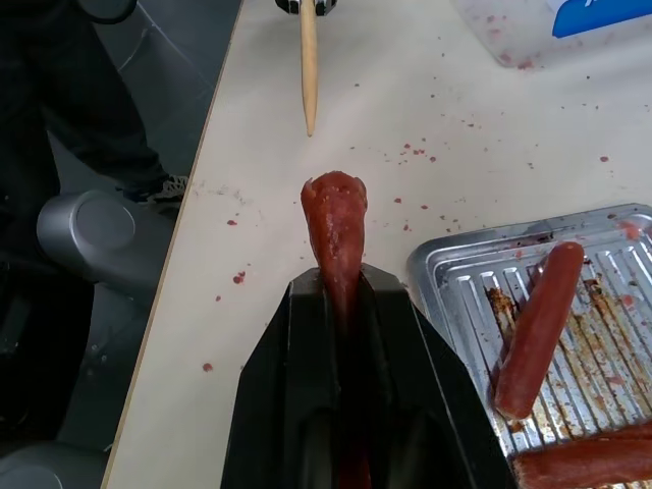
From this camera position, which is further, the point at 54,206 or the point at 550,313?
the point at 54,206

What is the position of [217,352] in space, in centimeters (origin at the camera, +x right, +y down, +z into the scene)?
(-5.1, 5.5, 20.1)

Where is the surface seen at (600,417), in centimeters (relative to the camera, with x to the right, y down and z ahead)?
(12.3, 7.7, 17.5)

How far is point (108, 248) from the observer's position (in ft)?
1.21

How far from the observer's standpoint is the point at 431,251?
211 mm

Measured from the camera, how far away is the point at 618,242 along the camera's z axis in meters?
0.21

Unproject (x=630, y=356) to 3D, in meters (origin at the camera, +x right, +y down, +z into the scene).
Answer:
(0.144, 0.053, 0.185)

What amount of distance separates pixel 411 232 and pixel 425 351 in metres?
0.17

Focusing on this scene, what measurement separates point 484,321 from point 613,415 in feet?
0.21

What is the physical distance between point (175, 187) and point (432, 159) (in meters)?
1.07

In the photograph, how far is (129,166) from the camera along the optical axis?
1002 mm

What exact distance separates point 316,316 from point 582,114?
0.27 metres

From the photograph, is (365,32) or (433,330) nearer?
(433,330)

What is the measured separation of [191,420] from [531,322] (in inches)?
6.41

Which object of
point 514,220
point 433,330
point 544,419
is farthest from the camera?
point 514,220

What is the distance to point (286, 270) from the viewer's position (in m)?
0.22

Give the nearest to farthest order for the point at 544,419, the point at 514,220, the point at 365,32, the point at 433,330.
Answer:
the point at 433,330 → the point at 544,419 → the point at 514,220 → the point at 365,32

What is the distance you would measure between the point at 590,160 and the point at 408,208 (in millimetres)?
116

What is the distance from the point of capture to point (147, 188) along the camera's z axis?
1.13 m

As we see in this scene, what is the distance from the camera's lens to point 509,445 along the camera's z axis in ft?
0.56

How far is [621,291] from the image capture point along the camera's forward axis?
0.20m

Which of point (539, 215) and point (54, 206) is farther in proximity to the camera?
point (54, 206)

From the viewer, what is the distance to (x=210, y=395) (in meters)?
0.19
